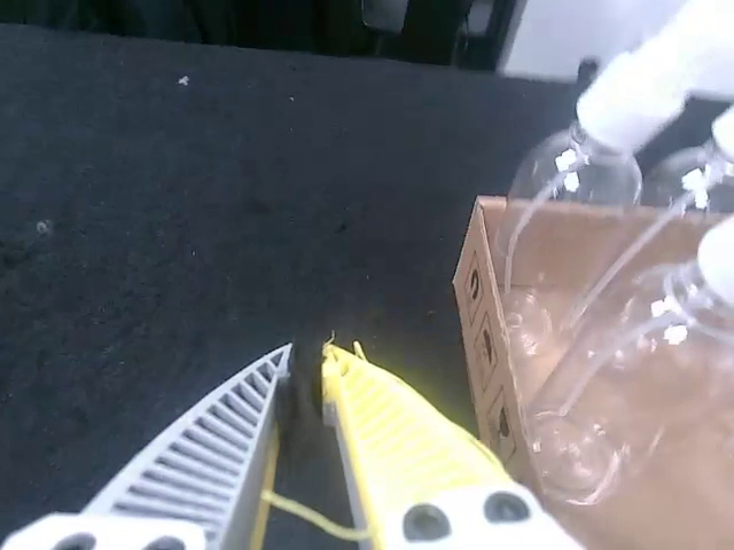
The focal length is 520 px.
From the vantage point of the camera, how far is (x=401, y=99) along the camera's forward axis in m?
0.37

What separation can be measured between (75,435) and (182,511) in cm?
14.2

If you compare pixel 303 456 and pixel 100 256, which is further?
pixel 100 256

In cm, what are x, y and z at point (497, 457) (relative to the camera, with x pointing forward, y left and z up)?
(18.3, -5.0, -6.6)

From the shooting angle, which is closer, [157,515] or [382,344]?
[157,515]

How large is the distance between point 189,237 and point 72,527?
0.21 meters

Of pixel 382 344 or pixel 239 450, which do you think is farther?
pixel 382 344

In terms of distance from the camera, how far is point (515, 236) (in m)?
0.23

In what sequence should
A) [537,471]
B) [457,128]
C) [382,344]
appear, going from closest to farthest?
[537,471] < [382,344] < [457,128]

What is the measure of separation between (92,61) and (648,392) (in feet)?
1.29

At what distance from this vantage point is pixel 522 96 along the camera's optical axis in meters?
0.38

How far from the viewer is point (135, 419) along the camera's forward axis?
0.659 ft

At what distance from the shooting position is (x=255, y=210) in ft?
0.93

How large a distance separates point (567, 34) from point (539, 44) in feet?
0.28

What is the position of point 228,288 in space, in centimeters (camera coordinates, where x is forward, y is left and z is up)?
(24.6, 5.9, -0.9)

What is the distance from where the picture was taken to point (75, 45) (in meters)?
0.38

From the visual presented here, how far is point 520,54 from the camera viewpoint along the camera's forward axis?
1.77 metres

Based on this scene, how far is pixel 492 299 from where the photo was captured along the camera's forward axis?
0.649ft

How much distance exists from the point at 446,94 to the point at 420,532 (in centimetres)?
34.8

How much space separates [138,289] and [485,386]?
159 millimetres

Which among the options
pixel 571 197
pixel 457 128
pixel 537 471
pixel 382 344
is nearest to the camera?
pixel 537 471

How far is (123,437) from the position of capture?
0.20 meters

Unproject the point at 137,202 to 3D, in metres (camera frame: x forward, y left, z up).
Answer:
(0.278, 0.115, 0.036)
